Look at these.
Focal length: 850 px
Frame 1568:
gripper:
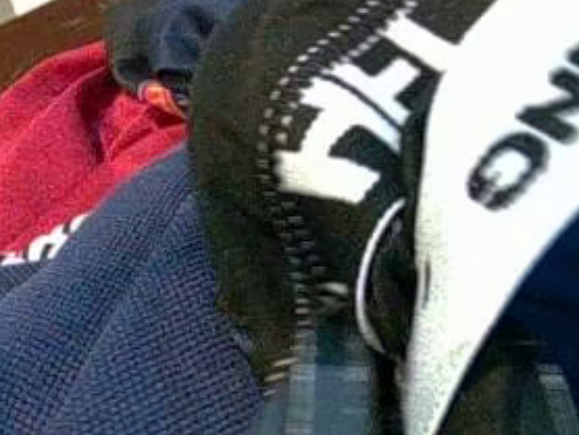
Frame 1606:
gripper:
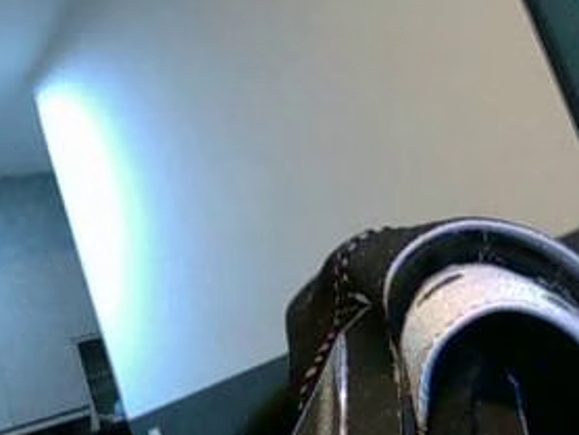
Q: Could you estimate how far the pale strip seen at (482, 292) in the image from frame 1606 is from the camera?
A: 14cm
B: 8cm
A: B
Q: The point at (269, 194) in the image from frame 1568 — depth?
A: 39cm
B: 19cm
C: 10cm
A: C
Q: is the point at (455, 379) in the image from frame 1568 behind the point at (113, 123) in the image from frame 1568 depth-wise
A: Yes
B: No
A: B
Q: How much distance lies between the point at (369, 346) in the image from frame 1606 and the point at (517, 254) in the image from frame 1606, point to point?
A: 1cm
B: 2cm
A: B
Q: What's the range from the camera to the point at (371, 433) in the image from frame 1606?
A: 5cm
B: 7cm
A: B
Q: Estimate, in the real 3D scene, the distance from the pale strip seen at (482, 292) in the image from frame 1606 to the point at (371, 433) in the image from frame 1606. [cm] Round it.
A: 2cm
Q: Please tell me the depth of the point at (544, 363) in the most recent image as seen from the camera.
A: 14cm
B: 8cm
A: B
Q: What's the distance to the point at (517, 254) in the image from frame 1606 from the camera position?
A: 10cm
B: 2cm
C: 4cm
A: A
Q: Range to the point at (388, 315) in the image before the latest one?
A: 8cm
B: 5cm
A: A
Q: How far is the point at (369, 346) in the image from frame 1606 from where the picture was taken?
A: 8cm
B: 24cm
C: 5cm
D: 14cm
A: A
